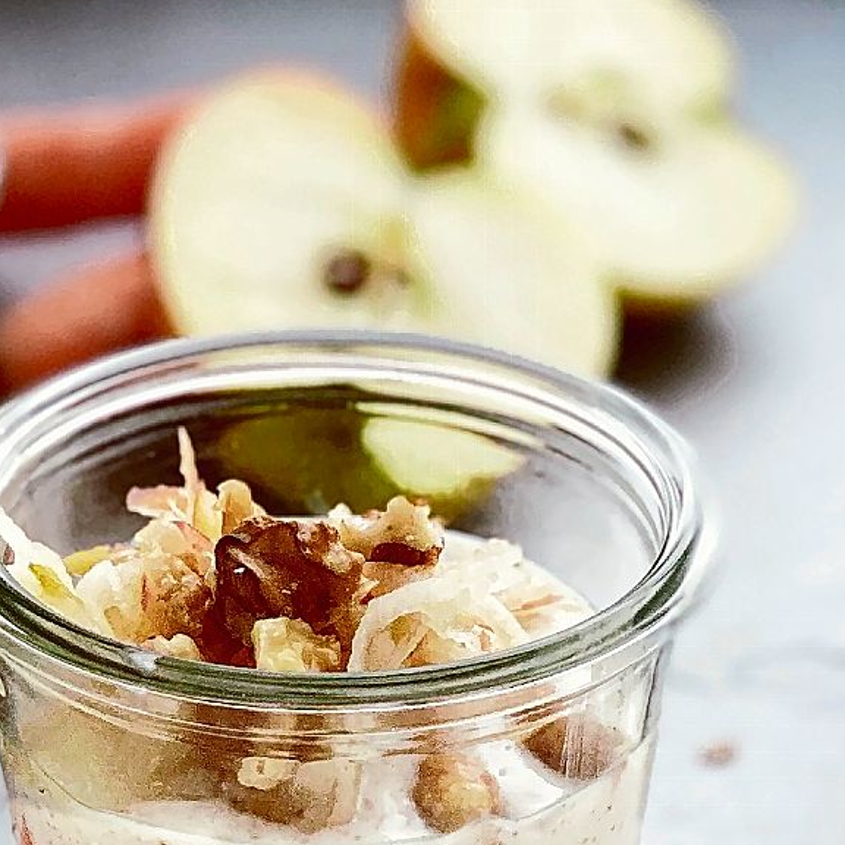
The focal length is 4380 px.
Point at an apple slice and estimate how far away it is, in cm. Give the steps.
Pixel: (358, 231)
Edges: (157, 170), (615, 310)
Size in the image = √((615 − 157)² + (310 − 170)²) = 479 px
Real size ≈ 6.9 cm
Depth = focal length × real size / size in the image = 4380 × 6.9 / 479 = 63.1 cm
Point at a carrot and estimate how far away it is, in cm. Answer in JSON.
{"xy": [81, 162], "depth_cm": 69.4}
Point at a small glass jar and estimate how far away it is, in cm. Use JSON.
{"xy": [330, 817], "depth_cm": 44.4}
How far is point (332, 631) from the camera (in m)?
0.452
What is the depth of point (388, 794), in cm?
44.7
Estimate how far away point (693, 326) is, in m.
0.679
